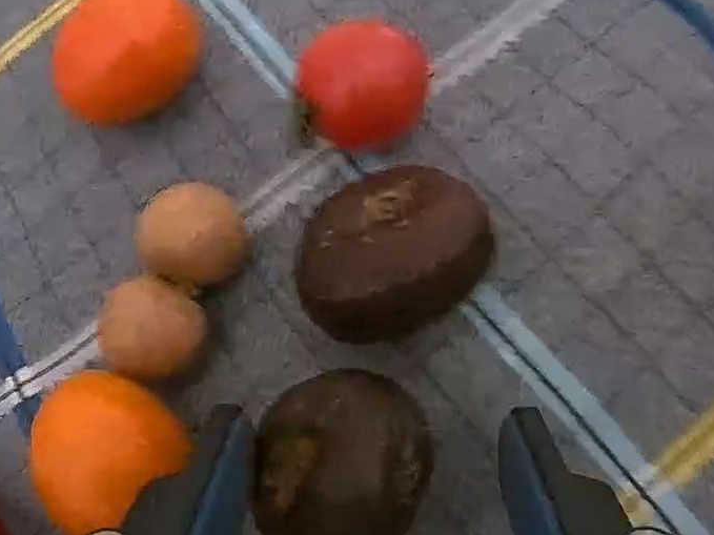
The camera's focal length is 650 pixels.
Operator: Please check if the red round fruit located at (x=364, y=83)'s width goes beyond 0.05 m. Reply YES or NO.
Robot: NO.
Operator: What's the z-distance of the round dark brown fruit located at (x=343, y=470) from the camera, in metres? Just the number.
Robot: 0.107
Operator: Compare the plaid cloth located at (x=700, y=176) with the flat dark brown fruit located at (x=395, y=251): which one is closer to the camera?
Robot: flat dark brown fruit
